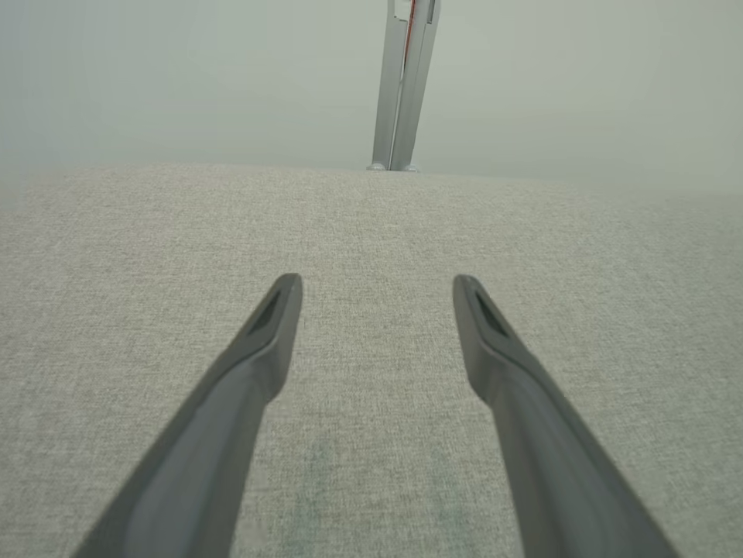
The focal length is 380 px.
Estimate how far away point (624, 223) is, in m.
0.322
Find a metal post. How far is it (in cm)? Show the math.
Pixel: (405, 86)
Endpoints: (380, 82), (425, 87)
Apparent size = √((425 − 380)² + (87 − 82)²) = 45 px
Real size ≈ 7.4 cm
Distance from the camera = focal length × real size ÷ apparent size = 380 × 7.4 ÷ 45 = 62.5 cm
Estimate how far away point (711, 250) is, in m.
0.300
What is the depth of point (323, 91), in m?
0.596
